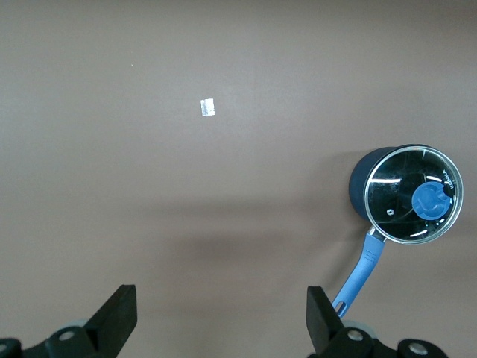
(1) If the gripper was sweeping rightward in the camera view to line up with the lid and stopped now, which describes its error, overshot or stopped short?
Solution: Stopped short
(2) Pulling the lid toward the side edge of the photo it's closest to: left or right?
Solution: Right
